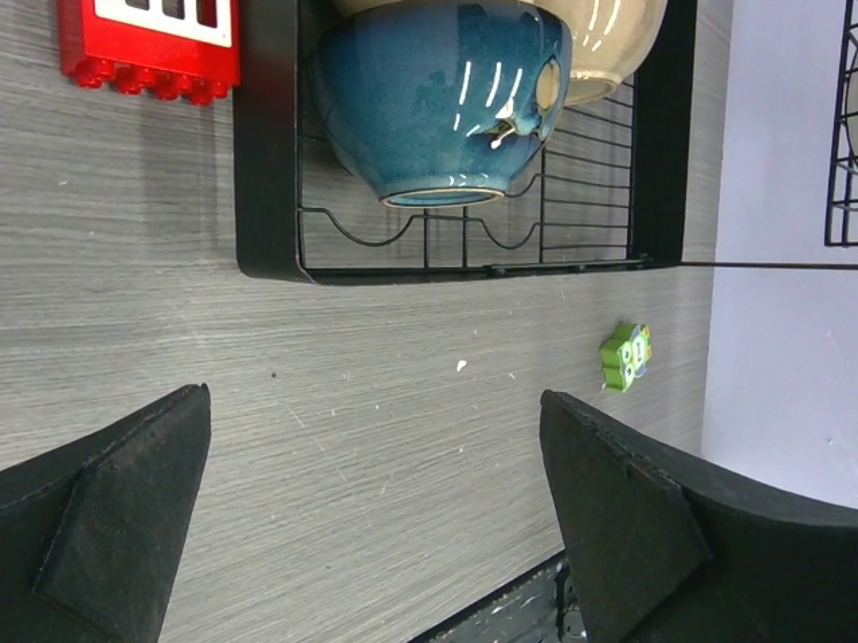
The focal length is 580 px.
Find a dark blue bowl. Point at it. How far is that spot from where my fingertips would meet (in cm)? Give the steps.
Where the fingertips would meet: at (372, 394), depth: about 14.9 cm
Dark blue bowl: at (439, 73), depth: about 22.4 cm
Ahead = object depth - fingertip depth = 22.4 - 14.9 = 7.5 cm
Right of the fingertips: about 2.5 cm
Down from the fingertips: about -11.5 cm
Straight-line distance = sqrt(ahead^2 + right^2 + down^2) = sqrt(7.5^2 + 2.5^2 + (-11.5)^2) = 14.0 cm
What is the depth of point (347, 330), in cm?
34.3
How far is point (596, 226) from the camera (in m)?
0.506
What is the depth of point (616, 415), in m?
0.597
